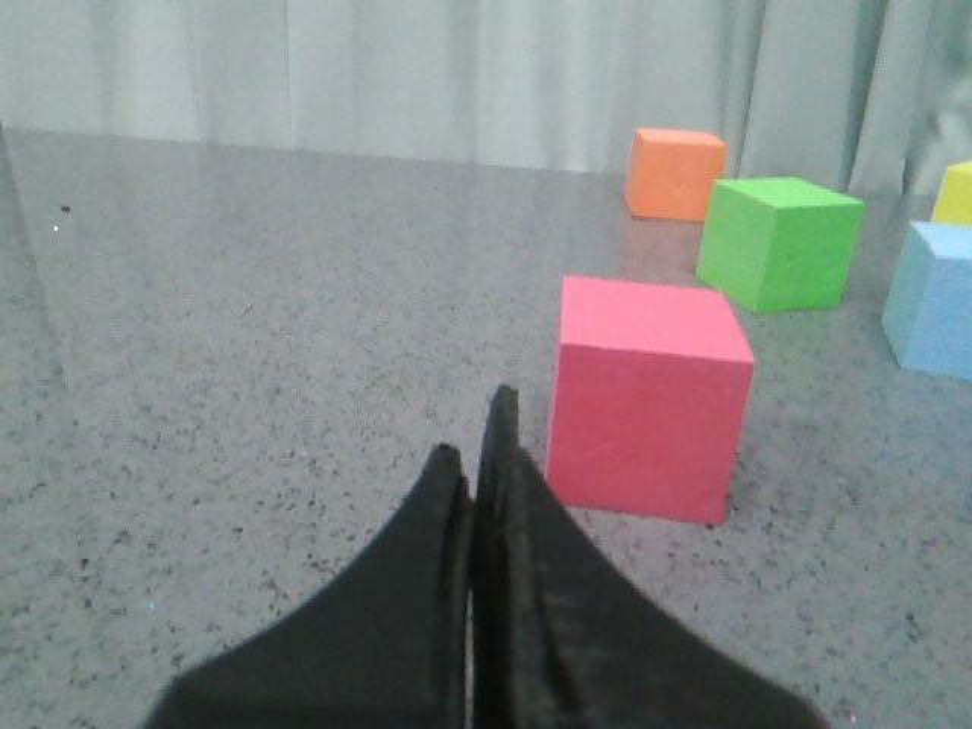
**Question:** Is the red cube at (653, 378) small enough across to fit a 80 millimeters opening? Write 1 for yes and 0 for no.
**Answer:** 1

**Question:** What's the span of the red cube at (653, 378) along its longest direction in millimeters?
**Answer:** 84

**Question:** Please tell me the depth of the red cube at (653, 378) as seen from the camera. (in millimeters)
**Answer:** 235

